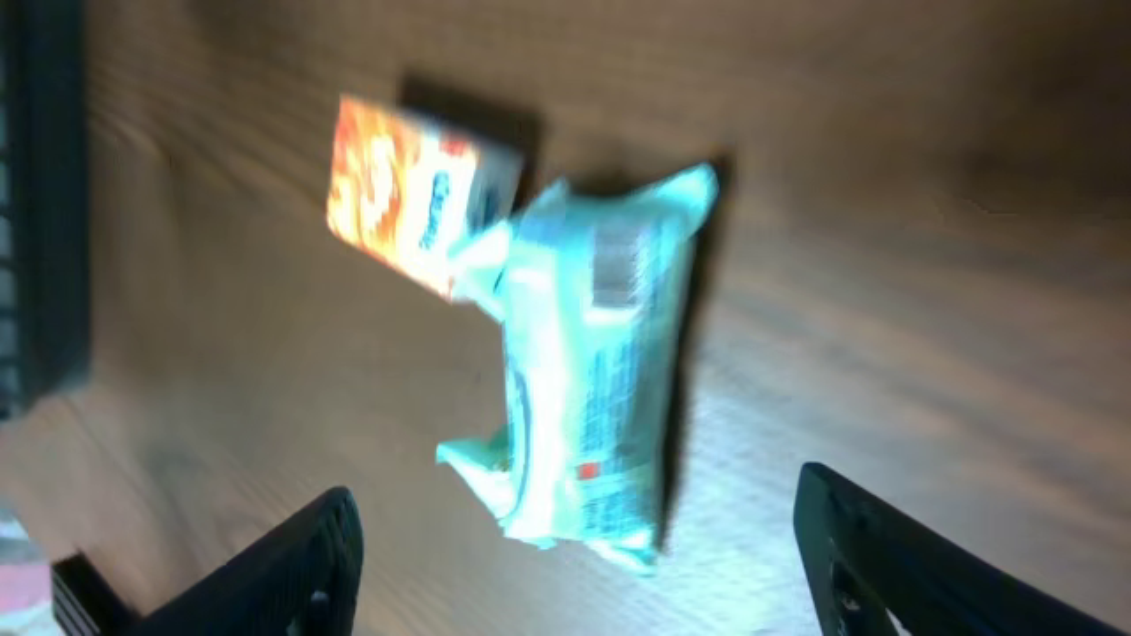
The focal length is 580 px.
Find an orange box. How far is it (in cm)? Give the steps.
Location: (421, 179)
Edge pixels: (385, 262), (438, 123)
Apparent size = sqrt((438 - 385)^2 + (262 - 123)^2) = 149 px
Physical size: about 5.1 cm
Distance = focal length * physical size / apparent size = 580 * 5.1 / 149 = 19.9 cm
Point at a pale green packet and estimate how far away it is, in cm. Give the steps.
Location: (575, 271)
Edge pixels: (530, 542), (588, 199)
Apparent size = sqrt((588 - 530)^2 + (542 - 199)^2) = 348 px
Physical size: about 10.1 cm
Distance = focal length * physical size / apparent size = 580 * 10.1 / 348 = 16.8 cm
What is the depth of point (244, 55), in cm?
27.6
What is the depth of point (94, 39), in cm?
35.9
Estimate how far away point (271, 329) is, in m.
0.296
